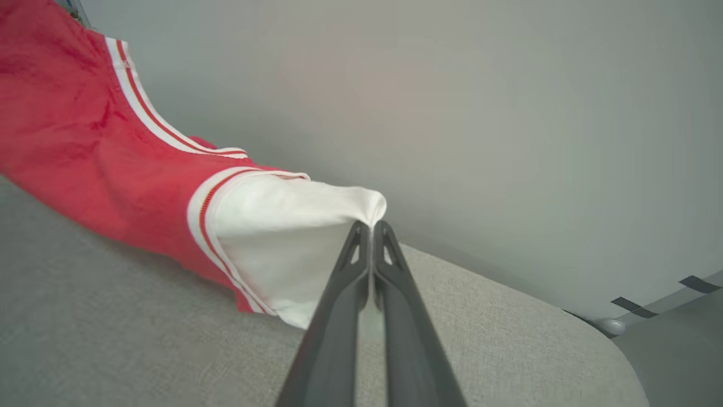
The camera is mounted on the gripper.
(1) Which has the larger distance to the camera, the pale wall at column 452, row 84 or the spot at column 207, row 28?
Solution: It's the spot at column 207, row 28.
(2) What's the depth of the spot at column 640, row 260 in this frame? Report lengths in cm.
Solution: About 37.0 centimeters from the camera.
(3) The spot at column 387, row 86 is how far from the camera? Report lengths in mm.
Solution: Approximately 358 millimeters.
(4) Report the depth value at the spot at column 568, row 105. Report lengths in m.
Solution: About 0.285 meters.
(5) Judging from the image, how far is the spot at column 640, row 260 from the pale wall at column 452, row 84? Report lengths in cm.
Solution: Just about 36.1 centimeters.
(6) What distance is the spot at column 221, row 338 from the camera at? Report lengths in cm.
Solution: It's about 21.4 centimeters away.
